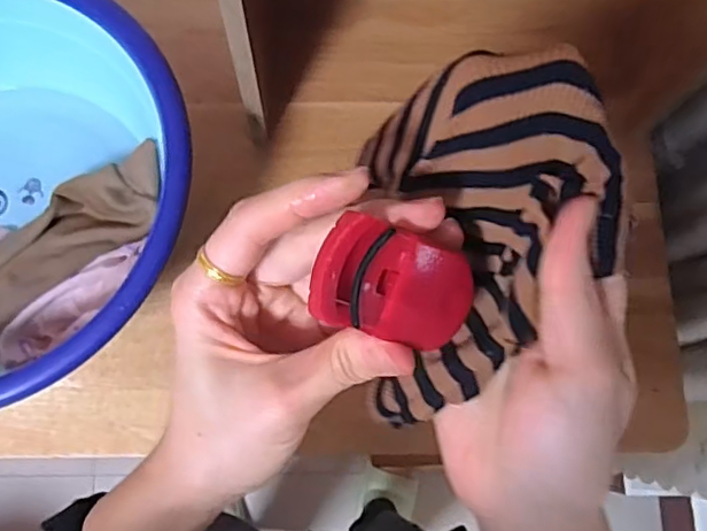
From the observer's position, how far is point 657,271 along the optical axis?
66.2cm

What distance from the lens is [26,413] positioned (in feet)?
2.034

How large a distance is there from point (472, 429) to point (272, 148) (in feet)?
1.655

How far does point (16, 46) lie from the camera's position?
2.159 feet

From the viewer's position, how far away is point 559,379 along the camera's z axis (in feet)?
0.699

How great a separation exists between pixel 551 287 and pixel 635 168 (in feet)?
1.765

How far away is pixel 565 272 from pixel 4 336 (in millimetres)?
537

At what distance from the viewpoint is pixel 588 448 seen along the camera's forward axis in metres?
0.220

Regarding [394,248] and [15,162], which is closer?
[394,248]

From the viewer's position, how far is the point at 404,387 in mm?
256

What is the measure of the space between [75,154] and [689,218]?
0.678 m

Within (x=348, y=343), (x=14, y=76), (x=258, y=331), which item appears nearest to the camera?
(x=348, y=343)

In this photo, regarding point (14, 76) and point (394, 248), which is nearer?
point (394, 248)

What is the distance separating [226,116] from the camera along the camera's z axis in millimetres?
703

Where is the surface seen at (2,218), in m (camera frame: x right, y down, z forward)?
(-0.354, -0.047, 0.665)

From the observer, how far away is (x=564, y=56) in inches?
8.34

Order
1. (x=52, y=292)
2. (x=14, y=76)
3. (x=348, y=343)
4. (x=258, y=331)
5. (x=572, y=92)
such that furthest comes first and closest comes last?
(x=14, y=76)
(x=52, y=292)
(x=258, y=331)
(x=348, y=343)
(x=572, y=92)

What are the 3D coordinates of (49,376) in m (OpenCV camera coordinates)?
(-0.226, 0.082, 0.490)

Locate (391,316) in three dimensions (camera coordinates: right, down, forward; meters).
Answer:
(0.013, 0.017, 0.219)

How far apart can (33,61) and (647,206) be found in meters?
0.641

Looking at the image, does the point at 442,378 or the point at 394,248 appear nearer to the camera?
the point at 394,248

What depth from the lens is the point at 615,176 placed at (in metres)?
0.216

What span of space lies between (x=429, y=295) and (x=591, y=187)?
61 millimetres
